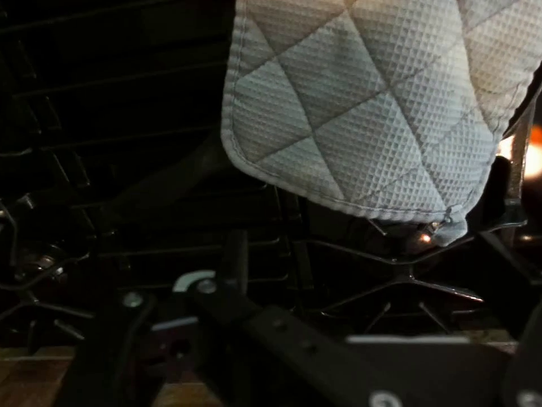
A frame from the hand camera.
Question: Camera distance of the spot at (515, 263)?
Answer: Close to 0.130 meters.

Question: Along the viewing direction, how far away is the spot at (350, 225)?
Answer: Looks like 0.415 meters.

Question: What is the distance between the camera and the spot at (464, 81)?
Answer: Maybe 0.236 meters.

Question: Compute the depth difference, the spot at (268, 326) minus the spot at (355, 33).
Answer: -0.133 meters.

